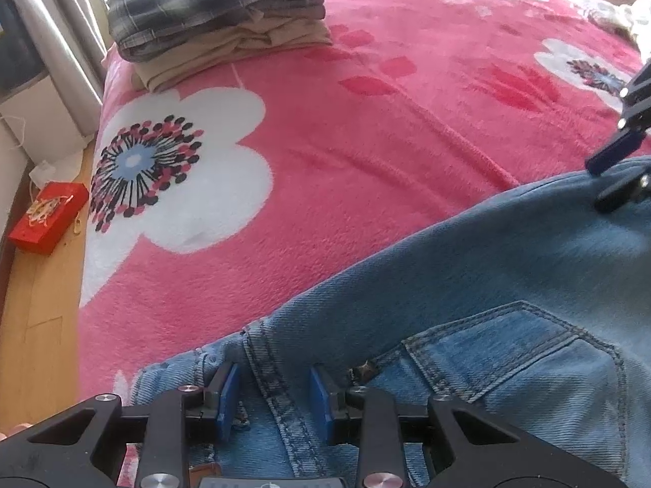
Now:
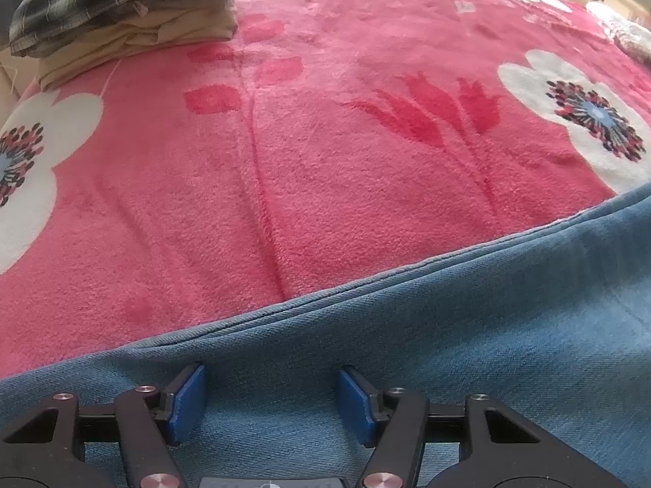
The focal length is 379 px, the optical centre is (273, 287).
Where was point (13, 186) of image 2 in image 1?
[184, 165]
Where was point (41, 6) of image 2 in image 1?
[148, 6]
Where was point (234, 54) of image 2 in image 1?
[350, 54]
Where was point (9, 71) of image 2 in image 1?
[13, 123]
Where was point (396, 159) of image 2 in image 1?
[523, 121]
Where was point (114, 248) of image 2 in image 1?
[374, 191]
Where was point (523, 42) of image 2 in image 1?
[535, 34]
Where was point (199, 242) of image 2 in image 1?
[446, 178]
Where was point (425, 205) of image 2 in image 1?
[556, 147]
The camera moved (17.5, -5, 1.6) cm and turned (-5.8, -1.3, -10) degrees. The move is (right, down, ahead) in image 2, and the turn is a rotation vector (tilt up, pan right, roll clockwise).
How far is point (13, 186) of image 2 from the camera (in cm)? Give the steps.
Same point in image 1: (184, 165)
Lens distortion: too large to triangulate
Depth ~ 25.5 cm
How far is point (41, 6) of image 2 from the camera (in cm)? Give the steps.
Same point in image 1: (148, 6)
Lens distortion: too large to triangulate
Depth ~ 25.7 cm
